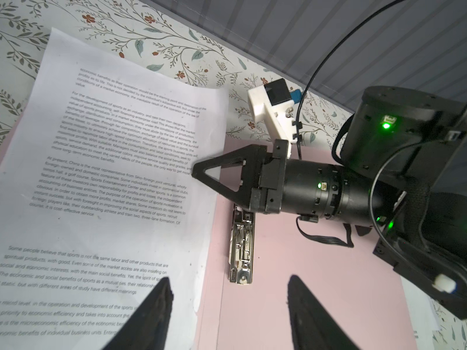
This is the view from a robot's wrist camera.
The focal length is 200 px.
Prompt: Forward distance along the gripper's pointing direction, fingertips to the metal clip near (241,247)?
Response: 13.0 cm.

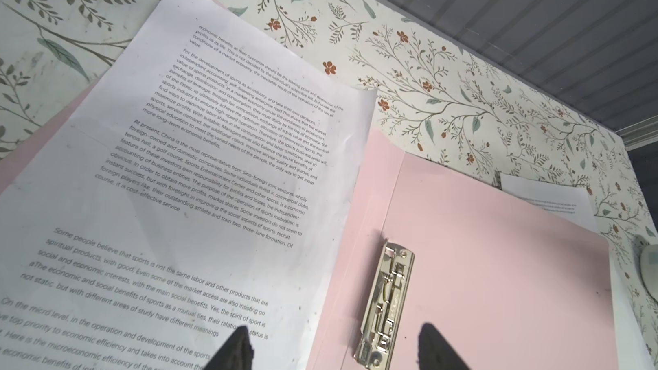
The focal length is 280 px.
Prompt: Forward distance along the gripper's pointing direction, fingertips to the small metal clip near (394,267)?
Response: 12.2 cm.

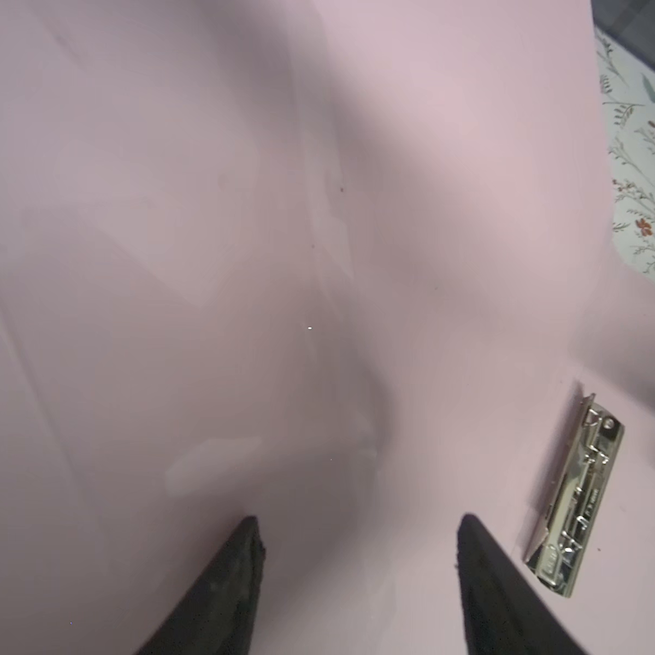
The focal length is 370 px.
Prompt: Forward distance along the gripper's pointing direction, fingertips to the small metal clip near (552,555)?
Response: 5.5 cm.

